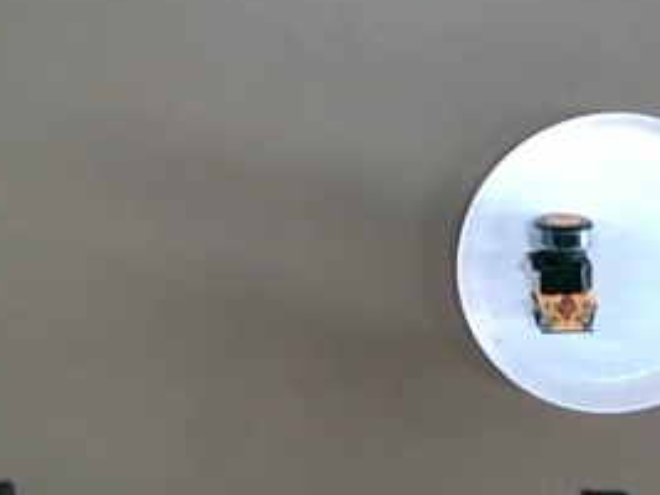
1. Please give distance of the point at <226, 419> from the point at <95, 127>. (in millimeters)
around 203 millimeters
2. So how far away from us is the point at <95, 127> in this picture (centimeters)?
around 59.2 centimeters
